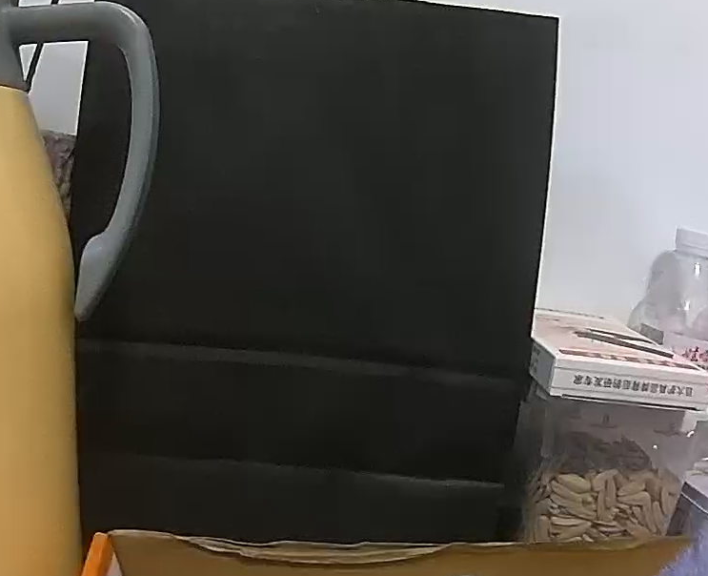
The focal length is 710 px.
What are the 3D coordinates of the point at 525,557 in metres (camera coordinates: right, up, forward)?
(0.079, -0.117, 0.296)

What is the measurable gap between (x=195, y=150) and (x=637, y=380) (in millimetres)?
256

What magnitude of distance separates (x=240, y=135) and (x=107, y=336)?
127 millimetres

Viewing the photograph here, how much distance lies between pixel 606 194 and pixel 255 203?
0.891 feet

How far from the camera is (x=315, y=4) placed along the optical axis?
361 mm

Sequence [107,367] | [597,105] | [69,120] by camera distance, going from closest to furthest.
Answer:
[107,367] < [69,120] < [597,105]

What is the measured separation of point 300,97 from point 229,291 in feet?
0.357

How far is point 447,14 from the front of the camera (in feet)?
1.177

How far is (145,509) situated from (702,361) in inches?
15.20

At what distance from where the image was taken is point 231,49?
14.15 inches

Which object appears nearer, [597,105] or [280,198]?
[280,198]

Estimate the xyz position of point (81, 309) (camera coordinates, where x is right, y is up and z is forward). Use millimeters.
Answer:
(-102, -6, 256)

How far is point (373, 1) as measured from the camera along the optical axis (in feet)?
1.184

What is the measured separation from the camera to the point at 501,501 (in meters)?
0.416

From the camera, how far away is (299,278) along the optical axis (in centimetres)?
37.2

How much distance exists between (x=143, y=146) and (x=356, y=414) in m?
0.191

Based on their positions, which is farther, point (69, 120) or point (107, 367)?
point (69, 120)

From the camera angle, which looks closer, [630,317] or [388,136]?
[388,136]

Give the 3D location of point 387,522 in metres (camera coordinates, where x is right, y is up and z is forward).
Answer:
(0.020, -0.130, 0.383)

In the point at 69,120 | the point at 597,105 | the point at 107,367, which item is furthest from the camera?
the point at 597,105

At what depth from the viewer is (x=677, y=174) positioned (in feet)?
1.654

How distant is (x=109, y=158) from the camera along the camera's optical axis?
354mm

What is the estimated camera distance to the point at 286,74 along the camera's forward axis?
0.362 meters
